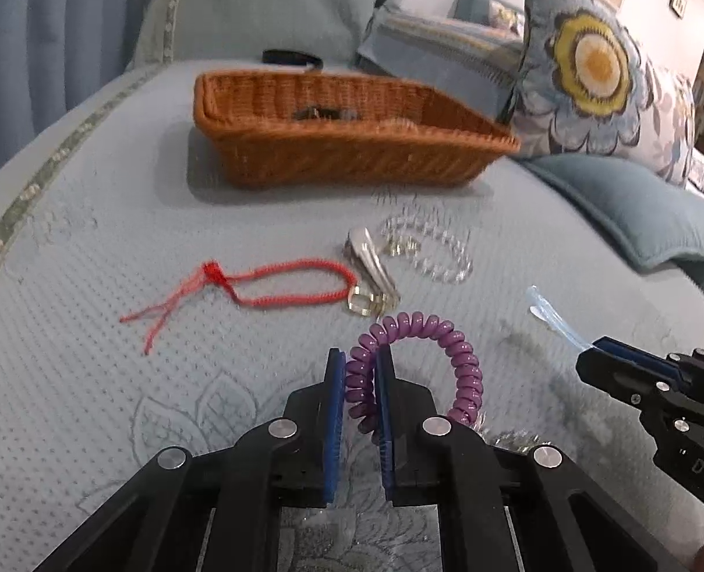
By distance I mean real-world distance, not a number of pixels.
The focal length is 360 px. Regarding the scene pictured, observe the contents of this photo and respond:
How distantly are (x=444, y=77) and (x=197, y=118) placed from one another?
2.109 feet

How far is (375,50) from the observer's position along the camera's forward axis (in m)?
0.945

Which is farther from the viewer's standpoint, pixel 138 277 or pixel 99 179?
pixel 99 179

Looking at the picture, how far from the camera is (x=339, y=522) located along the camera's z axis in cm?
11.2

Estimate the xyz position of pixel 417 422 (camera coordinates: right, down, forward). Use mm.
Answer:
(16, 35, 85)

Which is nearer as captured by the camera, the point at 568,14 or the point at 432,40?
the point at 568,14

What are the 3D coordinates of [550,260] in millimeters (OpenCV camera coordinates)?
(170, -21, 274)

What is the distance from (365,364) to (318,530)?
0.067 metres

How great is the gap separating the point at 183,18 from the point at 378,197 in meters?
1.066

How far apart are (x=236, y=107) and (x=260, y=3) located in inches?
34.81

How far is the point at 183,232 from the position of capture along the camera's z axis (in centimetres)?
21.2

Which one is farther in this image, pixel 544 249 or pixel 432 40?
pixel 432 40

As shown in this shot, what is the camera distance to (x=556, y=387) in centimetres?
17.2

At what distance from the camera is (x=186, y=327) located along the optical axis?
161 millimetres

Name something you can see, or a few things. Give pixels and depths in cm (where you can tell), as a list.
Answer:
- floral cushion [595,71]: 39.0 cm
- clear bead bracelet [429,249]
- metal hair clip [371,258]: 21.2 cm
- red cord bracelet [280,284]
- purple spiral bracelet [417,357]

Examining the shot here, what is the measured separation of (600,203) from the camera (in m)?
0.400

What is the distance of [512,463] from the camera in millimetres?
69

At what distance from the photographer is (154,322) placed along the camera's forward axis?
0.519 ft
